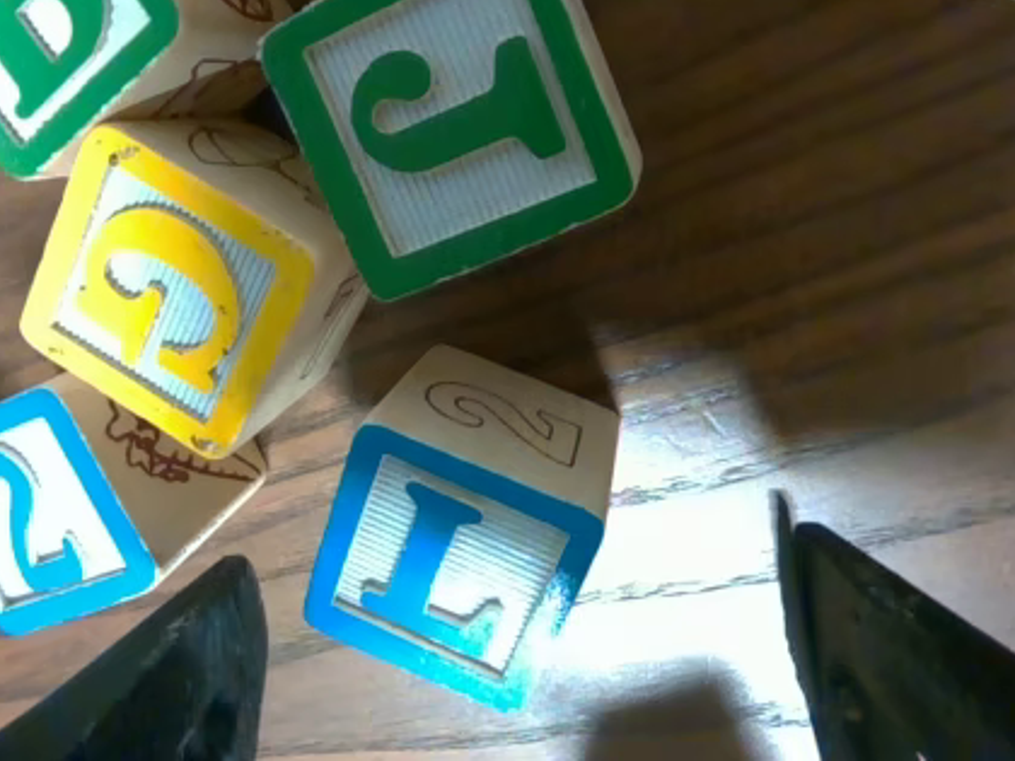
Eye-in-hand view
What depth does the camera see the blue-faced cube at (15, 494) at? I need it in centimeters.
Looks like 10.0cm.

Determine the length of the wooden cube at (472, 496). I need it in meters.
Approximately 0.041m.

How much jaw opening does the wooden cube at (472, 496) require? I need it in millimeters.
29mm or so.

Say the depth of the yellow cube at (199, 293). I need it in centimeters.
Its depth is about 8.8cm.

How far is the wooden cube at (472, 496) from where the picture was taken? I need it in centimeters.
The camera is 8.7cm from the wooden cube at (472, 496).

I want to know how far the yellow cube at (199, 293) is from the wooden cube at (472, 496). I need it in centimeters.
I get 3.8cm.

